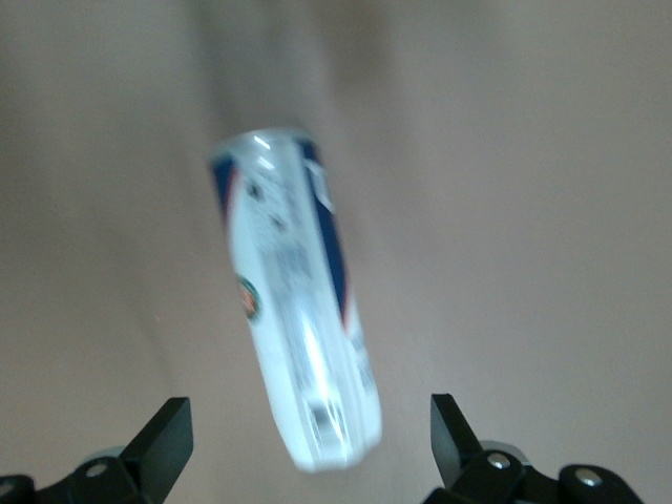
The forward offset of the can near (299, 305) from the gripper's fingertips along the tool axis is 6.9 cm.
Aligning the TCP with the can near (299, 305) requires a shift to the left.
Relative to where the jaws point in the wrist view, the can near (299, 305) is 2.3 cm up.
